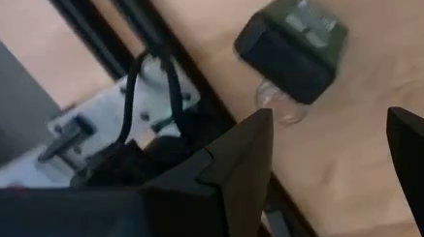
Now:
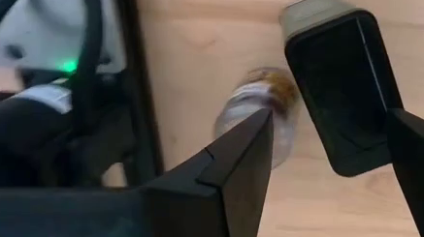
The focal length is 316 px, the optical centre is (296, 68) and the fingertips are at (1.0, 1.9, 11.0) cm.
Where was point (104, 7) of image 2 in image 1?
[174, 66]
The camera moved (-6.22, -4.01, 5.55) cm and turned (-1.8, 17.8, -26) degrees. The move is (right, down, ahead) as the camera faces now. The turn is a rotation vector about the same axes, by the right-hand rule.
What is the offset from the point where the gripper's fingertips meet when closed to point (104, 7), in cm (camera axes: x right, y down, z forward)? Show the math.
Match in image 1: (174, 66)
Lens distortion: small
Without the rotation = (174, 66) rotated by (1.8, -17.8, 26) degrees = (64, -34)
Shift in y = -34 − 7 = -41 px
Pixels from centre = -34 − 68 = -102 px
Depth = (focal length × move down − pixels from centre × move ahead) / shift = (316 × (-4.01) − (-102) × 5.55) / (-41) = (-1267.16 − (-566.1)) / (-41) = -701.06 / (-41) = 17.1 cm
Right of the camera ≈ -10.5 cm
Down from the camera ≈ -3.4 cm
From the fingertips = (right, down, depth) − fingertips = (-10.5, -3.4, 17.1) − (1.0, 1.9, 11.0) = (-11.5, -5.3, 6.1) cm
If I closed now, would that point be between the fingertips? no
